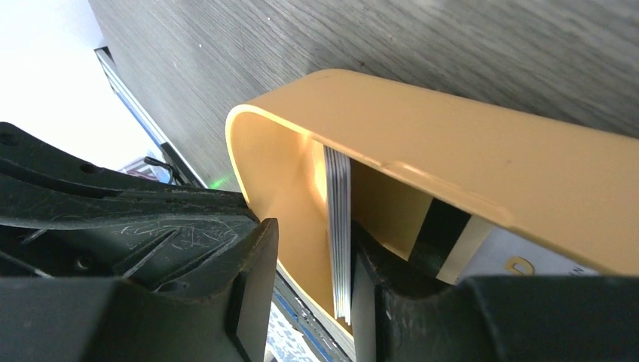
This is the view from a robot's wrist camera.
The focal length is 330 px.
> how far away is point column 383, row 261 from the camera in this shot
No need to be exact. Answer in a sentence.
Looking through the camera, point column 383, row 261 is about 92 mm away.
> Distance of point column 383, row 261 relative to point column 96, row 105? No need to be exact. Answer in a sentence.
Taking depth into account, point column 96, row 105 and point column 383, row 261 are 646 mm apart.
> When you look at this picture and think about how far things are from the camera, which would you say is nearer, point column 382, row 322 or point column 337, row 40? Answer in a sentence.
In the depth comparison of point column 382, row 322 and point column 337, row 40, the closer one is point column 382, row 322.
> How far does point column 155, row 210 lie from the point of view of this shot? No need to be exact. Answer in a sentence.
The photo places point column 155, row 210 at a depth of 142 mm.
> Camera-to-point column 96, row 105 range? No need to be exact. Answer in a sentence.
Along the camera's viewing axis, point column 96, row 105 is 569 mm out.
